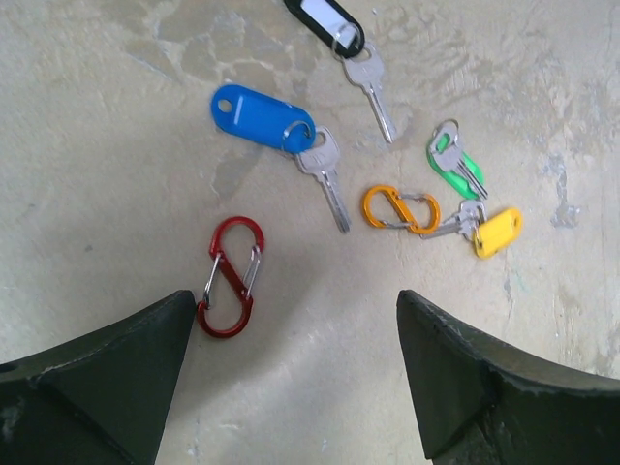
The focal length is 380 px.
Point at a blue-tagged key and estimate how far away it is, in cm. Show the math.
Position in the image: (244, 111)
Opposite edges: (212, 100), (314, 138)
Apparent size = √((314 - 212)² + (138 - 100)²) = 109 px
True size ≈ 4.8 cm
Depth = focal length · true size / apparent size = 380 · 4.8 / 109 = 16.7 cm
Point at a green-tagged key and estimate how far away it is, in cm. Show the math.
Position in the image: (449, 160)
Opposite edges: (436, 128), (471, 197)
Apparent size = √((471 - 436)² + (197 - 128)²) = 77 px
True size ≈ 4.7 cm
Depth = focal length · true size / apparent size = 380 · 4.7 / 77 = 23.2 cm
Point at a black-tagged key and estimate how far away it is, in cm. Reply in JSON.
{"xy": [325, 18], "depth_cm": 18.3}
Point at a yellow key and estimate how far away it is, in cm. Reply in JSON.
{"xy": [496, 232], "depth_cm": 23.2}
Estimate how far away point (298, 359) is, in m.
0.174
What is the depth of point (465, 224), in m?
0.224
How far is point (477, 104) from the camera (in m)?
0.236
